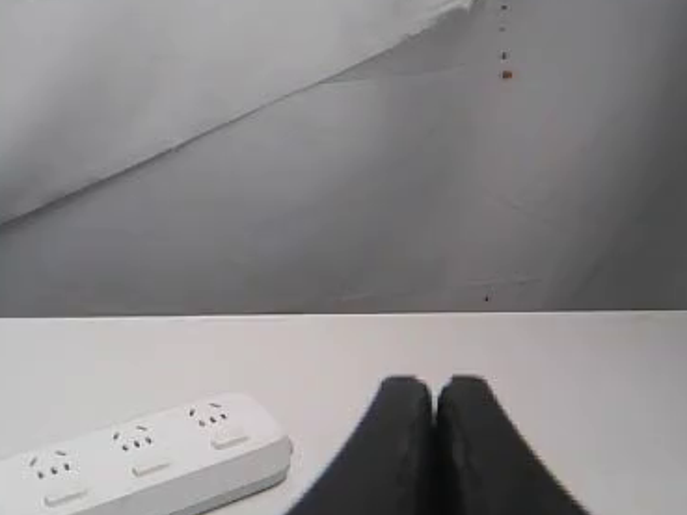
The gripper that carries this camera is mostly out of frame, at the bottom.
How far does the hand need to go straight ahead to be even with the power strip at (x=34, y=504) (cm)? 27.4 cm.
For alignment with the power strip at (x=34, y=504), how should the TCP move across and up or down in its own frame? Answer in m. 0.185 m left, 0.205 m down.
